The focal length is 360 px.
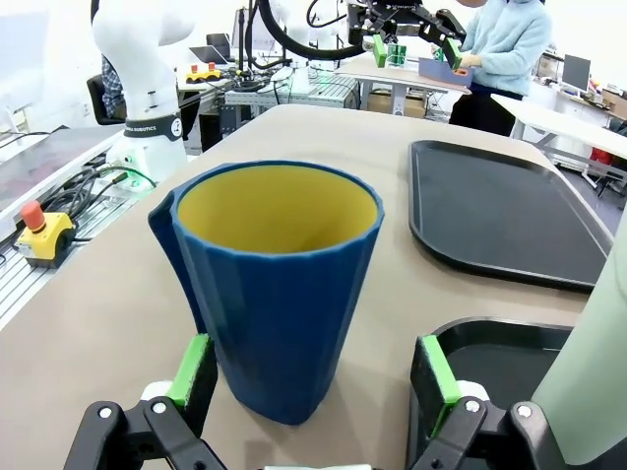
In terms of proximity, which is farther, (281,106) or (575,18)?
(575,18)

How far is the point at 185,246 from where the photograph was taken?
0.364 ft

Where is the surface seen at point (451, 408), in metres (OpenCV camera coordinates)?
(0.042, 0.052, 0.093)

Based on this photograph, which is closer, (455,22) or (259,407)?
(259,407)

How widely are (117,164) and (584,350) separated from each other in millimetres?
766

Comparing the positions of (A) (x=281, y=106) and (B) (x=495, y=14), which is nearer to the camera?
(A) (x=281, y=106)

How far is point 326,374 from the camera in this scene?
15.4cm

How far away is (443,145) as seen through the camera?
0.548 m

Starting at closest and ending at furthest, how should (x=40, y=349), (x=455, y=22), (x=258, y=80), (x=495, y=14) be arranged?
(x=40, y=349), (x=455, y=22), (x=495, y=14), (x=258, y=80)

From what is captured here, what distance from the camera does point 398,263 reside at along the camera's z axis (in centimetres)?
29.5

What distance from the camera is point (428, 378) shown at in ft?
0.365

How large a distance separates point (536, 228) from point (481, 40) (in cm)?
149.0

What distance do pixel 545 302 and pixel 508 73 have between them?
4.778 ft

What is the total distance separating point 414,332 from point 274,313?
0.149 metres

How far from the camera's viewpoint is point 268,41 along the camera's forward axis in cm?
226.8

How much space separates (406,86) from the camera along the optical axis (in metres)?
1.422

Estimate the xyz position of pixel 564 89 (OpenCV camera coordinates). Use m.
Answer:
(2.832, -1.669, 3.053)

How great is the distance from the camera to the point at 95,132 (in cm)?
89.1

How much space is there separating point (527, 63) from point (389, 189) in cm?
135.6

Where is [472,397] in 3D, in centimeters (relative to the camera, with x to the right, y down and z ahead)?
(4.8, 4.9, 9.2)

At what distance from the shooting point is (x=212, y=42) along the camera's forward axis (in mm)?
3295

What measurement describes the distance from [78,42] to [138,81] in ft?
8.593

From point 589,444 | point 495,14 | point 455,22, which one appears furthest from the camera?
point 495,14
